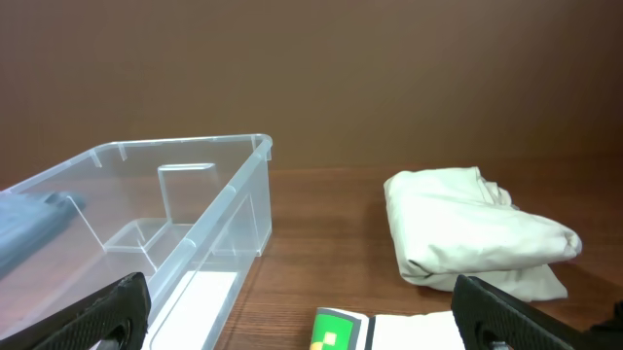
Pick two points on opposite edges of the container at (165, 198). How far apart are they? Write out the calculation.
Physical size ≈ 26.7 cm
Opposite edges: (46, 242), (266, 242)
Apparent size = 266 - 46 = 220 px
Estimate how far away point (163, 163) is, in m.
0.472
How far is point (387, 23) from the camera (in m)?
0.484
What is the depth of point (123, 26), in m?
0.547
